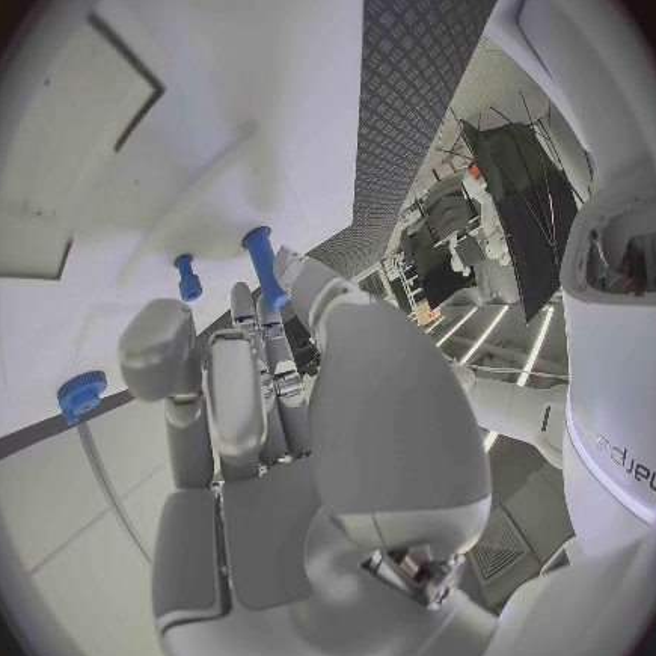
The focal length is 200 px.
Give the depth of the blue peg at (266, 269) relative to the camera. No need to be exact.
13 cm
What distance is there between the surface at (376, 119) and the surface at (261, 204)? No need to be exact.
8 cm
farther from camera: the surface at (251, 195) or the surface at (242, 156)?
the surface at (251, 195)
